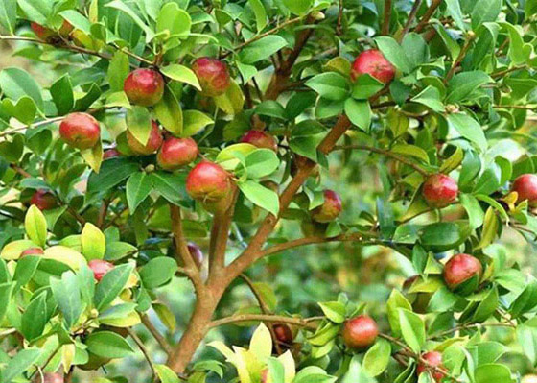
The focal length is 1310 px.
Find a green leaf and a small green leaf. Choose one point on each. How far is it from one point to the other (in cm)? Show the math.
Green leaf: at (67, 298), depth ≈ 100.0 cm
Small green leaf: at (35, 226), depth ≈ 113.9 cm
Gap across the image ≈ 7.1 cm
Depth gap = 113.9 − 100.0 = 13.9 cm
Total distance = √(gap across the image² + depth gap²) = √(7.1² + 13.9²) = 15.6 cm
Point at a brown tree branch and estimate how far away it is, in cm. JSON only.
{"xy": [268, 319], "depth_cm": 125.5}
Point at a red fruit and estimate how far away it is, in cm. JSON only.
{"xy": [373, 66], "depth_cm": 116.2}
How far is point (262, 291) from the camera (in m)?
1.374
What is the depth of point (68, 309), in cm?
100.1
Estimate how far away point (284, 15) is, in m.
1.158
